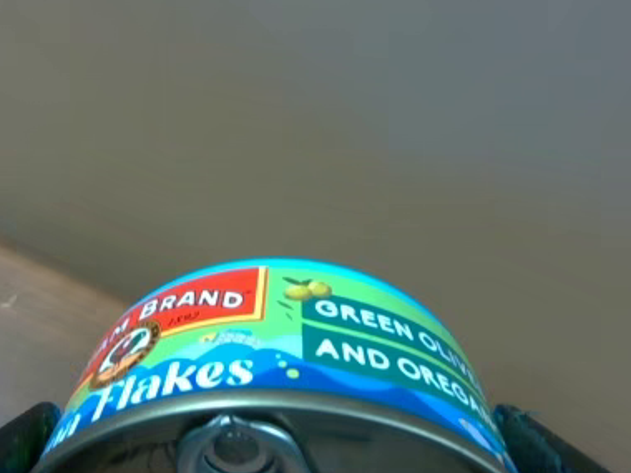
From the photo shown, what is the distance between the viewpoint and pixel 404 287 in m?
0.264

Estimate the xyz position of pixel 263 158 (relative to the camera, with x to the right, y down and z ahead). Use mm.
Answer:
(-24, -36, 247)

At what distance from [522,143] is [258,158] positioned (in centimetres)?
11.1

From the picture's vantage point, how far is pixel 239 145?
246 mm

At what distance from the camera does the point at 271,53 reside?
0.715ft

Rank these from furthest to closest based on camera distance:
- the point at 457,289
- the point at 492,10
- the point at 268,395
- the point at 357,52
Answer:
the point at 457,289 > the point at 357,52 > the point at 492,10 > the point at 268,395

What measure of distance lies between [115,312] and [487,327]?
19.9 cm

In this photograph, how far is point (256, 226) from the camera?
0.269 m

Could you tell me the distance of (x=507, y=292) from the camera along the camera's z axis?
25.0cm

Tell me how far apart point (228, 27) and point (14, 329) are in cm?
19.0

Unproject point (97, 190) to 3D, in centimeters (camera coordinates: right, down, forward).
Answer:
(-11.9, -2.5, 28.5)

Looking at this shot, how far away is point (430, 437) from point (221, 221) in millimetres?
218

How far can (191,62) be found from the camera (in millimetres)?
230

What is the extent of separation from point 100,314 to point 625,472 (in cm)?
29.1

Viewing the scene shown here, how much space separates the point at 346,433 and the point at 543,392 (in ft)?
0.787

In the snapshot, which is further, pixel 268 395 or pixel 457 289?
pixel 457 289

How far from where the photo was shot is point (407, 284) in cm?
26.3

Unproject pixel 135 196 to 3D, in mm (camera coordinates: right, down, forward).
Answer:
(-96, -21, 280)

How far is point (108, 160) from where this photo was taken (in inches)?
10.71

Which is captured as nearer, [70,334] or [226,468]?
[226,468]

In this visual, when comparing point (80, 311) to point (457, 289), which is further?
point (80, 311)

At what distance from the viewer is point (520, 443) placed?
0.273ft

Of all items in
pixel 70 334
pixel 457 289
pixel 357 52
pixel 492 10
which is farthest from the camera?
pixel 70 334
